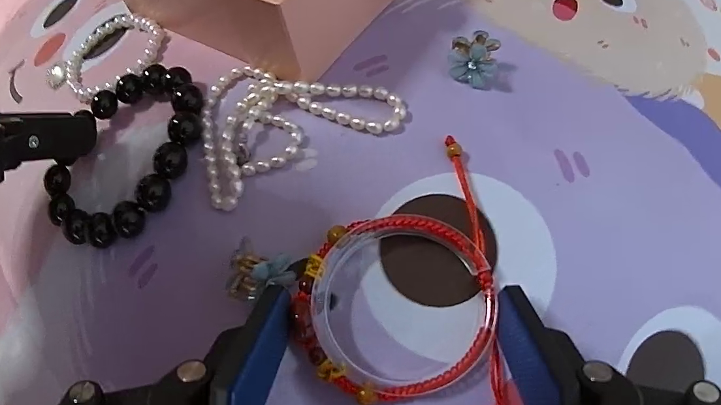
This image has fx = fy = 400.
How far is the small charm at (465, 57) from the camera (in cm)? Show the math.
Physical size ≈ 2.0 cm
Endpoints: (448, 55), (496, 62)
Size in pixels = √((496 − 448)² + (62 − 55)²) = 49 px
Distance = focal length × physical size ÷ size in pixels = 400 × 2.0 ÷ 49 = 16.3 cm
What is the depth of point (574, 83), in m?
0.165
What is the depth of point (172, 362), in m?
0.118
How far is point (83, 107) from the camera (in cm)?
17.2
